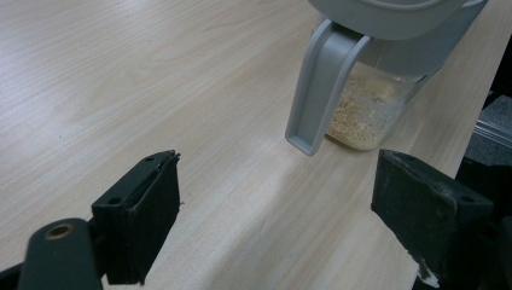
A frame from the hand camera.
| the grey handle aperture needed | 2 cm. |
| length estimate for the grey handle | 7 cm. |
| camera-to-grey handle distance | 12 cm. |
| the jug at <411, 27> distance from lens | 10 cm. |
